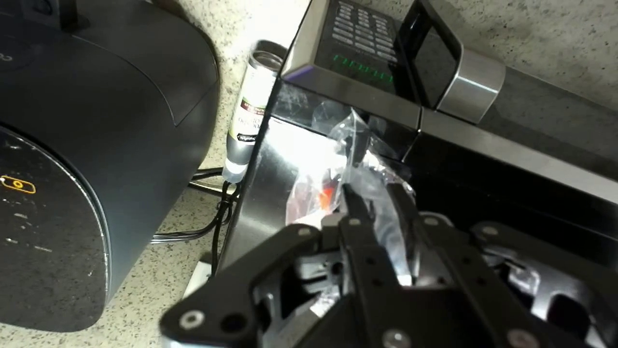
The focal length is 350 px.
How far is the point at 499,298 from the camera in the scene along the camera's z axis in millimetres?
82

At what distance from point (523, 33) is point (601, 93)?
14.6 cm

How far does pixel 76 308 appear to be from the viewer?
0.323 meters

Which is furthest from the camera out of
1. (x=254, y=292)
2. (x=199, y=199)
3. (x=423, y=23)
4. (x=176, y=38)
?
(x=199, y=199)

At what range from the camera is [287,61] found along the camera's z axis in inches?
8.88

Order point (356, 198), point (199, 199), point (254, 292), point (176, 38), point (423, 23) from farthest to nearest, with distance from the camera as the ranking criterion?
point (199, 199) → point (176, 38) → point (423, 23) → point (356, 198) → point (254, 292)

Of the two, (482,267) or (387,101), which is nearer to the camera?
(482,267)

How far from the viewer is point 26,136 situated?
219mm

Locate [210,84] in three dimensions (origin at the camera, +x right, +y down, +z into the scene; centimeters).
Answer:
(-12.7, -11.5, 44.8)

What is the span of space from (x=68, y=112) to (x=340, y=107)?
0.191m

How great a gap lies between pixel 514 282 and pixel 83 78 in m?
0.312

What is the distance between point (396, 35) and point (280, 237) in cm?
30.0

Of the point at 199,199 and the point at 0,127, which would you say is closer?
the point at 0,127

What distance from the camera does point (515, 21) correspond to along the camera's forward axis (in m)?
0.430

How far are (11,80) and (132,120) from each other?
0.255 ft

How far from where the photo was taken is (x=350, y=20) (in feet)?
1.097

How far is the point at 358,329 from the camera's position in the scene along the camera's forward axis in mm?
79

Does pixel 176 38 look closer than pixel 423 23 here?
No

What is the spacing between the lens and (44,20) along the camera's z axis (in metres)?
0.308

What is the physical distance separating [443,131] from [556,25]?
0.338m

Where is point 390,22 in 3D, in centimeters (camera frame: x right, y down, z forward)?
(8.7, -16.8, 38.8)

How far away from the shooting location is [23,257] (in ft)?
0.931

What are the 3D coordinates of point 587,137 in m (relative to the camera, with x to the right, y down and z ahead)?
(0.231, -0.032, 0.296)
